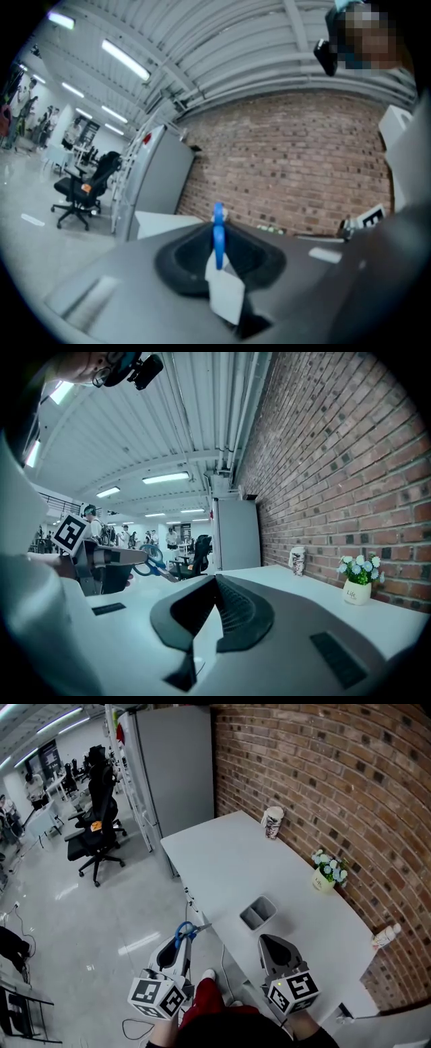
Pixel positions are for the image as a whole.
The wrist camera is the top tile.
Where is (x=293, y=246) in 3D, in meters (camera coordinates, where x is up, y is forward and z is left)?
(-0.043, 0.043, -0.045)

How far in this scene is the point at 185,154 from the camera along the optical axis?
3.885 ft

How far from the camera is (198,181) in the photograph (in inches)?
46.94

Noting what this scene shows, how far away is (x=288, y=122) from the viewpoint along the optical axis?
0.816 meters

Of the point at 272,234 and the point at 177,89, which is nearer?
the point at 272,234

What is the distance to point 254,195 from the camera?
78.7 centimetres

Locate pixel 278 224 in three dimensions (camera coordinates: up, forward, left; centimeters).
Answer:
(-37.8, 61.8, -44.3)

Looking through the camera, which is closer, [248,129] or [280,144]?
[280,144]

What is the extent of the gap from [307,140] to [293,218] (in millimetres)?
649

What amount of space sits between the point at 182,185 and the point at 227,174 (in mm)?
584

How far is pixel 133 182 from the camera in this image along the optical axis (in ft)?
2.803

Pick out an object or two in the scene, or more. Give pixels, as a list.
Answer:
- scissors (217, 231)

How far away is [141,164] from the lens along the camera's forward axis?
2.879 feet

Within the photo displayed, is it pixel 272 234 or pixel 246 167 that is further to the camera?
pixel 246 167

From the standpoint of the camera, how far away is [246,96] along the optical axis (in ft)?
4.256

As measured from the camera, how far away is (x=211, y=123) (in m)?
1.491

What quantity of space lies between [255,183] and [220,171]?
0.389 metres

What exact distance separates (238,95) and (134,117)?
12.993ft
